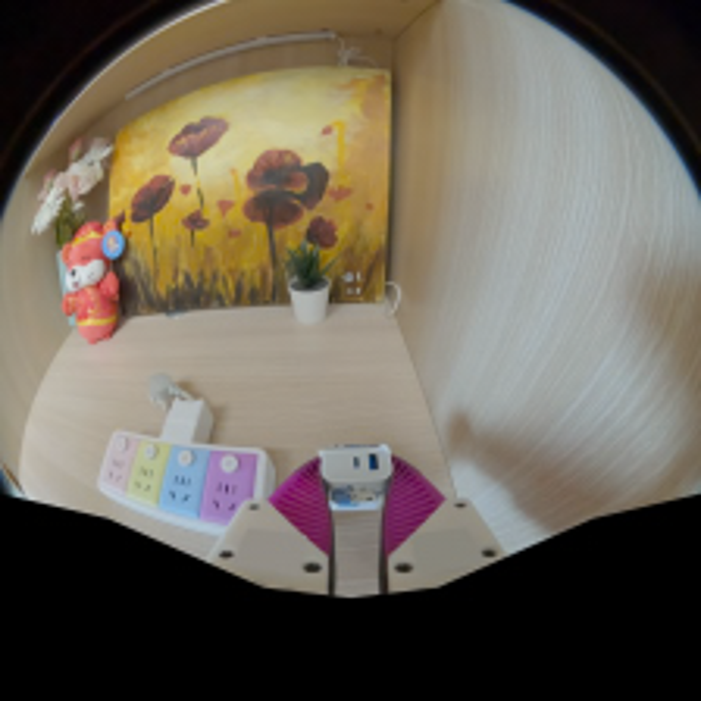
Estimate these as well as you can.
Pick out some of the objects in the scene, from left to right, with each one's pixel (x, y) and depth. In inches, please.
1. white power plug: [186, 420]; 8.5 in
2. colorful power strip: [192, 486]; 6.6 in
3. yellow flower painting: [211, 189]; 12.2 in
4. small potted plant: [308, 286]; 14.5 in
5. white power plug: [358, 477]; 4.7 in

